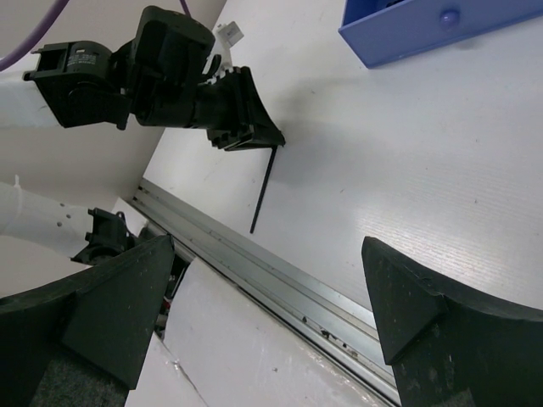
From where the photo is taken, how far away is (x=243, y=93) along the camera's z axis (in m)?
0.399

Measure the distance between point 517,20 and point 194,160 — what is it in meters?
0.533

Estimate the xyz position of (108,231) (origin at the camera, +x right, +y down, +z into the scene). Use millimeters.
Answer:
(-268, 48, 519)

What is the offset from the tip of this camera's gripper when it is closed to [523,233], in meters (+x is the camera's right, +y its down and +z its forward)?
(0.207, 0.008, 0.122)

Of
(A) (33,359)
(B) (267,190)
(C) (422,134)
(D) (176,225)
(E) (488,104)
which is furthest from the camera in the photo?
(D) (176,225)

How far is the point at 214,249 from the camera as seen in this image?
548 millimetres

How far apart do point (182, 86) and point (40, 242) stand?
1.050 feet

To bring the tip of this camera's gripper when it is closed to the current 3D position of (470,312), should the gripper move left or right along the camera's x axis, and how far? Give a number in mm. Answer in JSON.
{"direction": "right", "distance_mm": 45}

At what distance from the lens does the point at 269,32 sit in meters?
0.632

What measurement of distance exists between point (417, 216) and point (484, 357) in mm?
292

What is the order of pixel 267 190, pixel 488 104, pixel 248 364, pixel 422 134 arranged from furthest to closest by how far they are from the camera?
pixel 267 190 → pixel 248 364 → pixel 422 134 → pixel 488 104

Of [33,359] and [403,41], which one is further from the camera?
[403,41]

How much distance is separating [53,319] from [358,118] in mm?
405

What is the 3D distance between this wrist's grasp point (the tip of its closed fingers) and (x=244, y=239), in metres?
0.356

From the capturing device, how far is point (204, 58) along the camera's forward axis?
1.060ft

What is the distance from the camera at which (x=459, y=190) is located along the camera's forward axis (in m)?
0.315

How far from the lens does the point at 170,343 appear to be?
1.721 ft

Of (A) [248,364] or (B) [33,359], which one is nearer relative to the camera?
(B) [33,359]

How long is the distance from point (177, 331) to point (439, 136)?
0.459 metres

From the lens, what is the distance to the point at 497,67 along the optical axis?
32.9 cm

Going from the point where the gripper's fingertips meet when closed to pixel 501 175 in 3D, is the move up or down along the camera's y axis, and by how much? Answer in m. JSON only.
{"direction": "up", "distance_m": 0.043}

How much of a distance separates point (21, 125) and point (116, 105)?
0.095 m

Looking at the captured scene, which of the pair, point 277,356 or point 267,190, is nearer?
point 277,356

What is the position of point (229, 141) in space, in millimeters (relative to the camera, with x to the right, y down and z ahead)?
(-63, -77, 425)

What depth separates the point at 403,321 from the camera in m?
0.100

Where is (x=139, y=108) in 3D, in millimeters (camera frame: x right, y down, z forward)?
(-142, -94, 338)

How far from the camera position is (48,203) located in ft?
1.521
